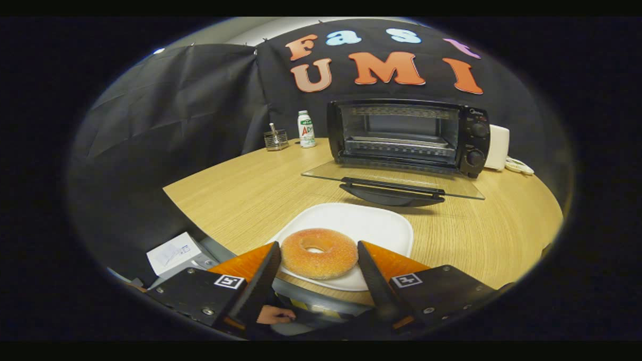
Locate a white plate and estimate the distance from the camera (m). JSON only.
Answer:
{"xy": [367, 227], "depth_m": 0.199}

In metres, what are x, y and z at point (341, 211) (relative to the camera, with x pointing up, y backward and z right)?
(-0.049, -0.233, 0.029)

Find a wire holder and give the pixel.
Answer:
[276, 138]

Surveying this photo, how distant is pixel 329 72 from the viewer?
2.678 feet

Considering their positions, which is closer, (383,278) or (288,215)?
(383,278)

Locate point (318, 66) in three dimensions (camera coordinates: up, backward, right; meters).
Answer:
(0.801, -0.819, -0.013)

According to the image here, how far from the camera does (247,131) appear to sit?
1101 millimetres

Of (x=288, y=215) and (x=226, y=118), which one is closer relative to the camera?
(x=288, y=215)

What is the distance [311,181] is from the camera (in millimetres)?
370

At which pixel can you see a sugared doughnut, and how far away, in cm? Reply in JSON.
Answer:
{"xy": [319, 260], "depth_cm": 12.5}

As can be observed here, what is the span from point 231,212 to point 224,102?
1000mm

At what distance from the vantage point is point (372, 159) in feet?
1.26

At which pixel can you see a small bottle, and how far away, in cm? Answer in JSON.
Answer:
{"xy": [306, 128], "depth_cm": 68.9}

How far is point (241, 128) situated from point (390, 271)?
1.24 metres

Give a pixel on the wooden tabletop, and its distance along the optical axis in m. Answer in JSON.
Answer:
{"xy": [240, 194], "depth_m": 0.344}

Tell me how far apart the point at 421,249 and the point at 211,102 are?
1.21 m

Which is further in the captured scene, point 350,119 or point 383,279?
point 350,119

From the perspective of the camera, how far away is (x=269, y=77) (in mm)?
996

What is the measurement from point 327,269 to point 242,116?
4.002 feet

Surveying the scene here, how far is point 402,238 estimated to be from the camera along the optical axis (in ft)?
0.55

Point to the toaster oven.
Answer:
(409, 137)

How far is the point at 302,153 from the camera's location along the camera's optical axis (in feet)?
2.07

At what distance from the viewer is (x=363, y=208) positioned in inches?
8.89
